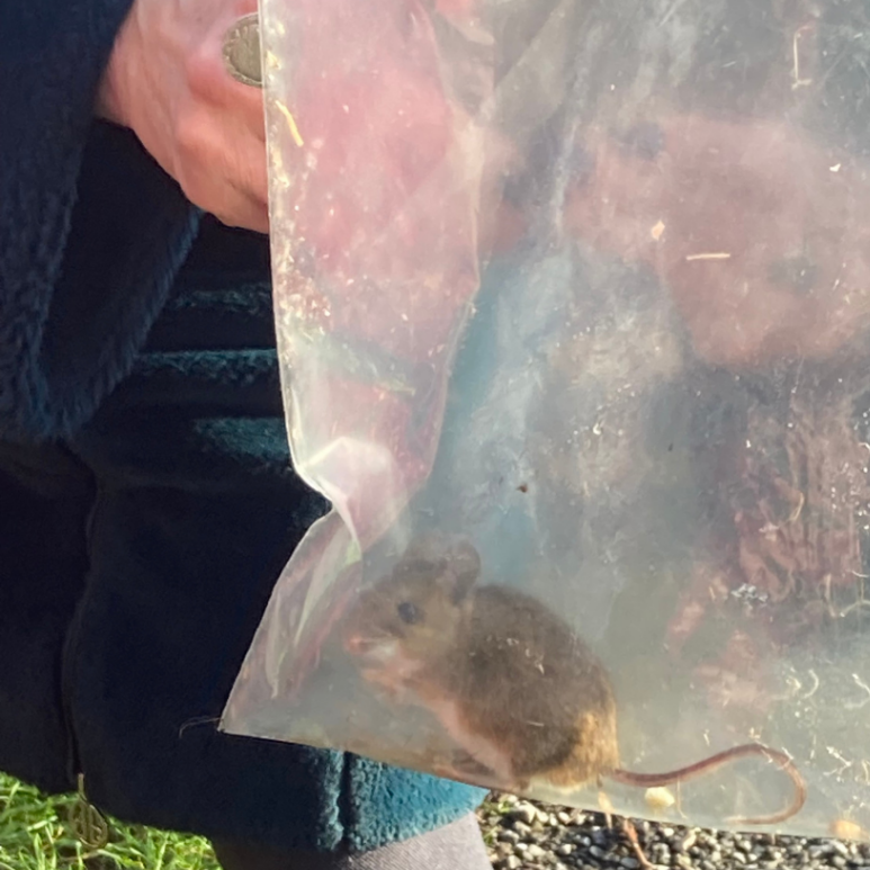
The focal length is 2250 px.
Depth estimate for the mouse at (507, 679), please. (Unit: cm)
69.8 cm
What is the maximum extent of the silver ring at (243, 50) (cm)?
1.9 cm
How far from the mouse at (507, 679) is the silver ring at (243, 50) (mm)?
204 mm
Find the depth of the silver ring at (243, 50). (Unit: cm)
63.7 cm
